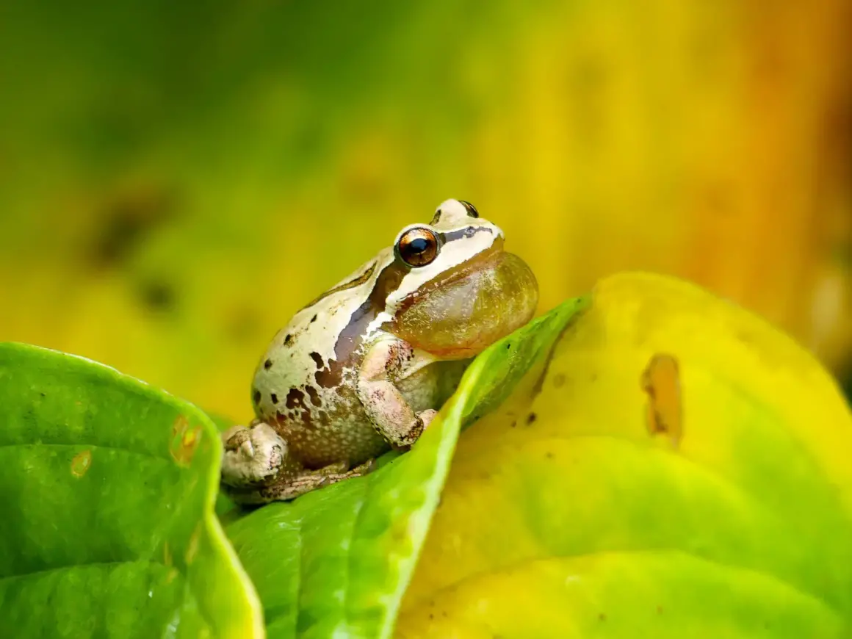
Looking at the frog at x=377, y=355, how wide is it, in m? My estimate is 0.017 m.
length the frog at x=377, y=355 please
Report lengths in m. It's 0.037 m long.
Could you estimate how far the frog at x=377, y=355 is from the camera, in m? Depth: 0.106 m.
